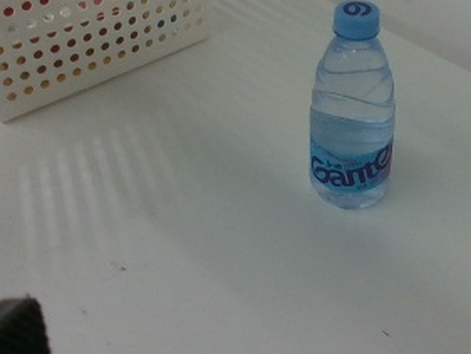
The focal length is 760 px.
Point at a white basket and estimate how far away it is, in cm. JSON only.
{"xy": [46, 15], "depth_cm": 64.1}
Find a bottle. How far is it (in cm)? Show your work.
Position in the image: (351, 113)
Opposite edges: (312, 104), (394, 104)
Apparent size = 394 - 312 = 82 px
Real size ≈ 6.0 cm
Distance from the camera = focal length · real size / apparent size = 760 · 6.0 / 82 = 55.6 cm
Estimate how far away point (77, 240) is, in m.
0.57
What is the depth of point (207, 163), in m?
0.64
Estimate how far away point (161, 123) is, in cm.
68.2
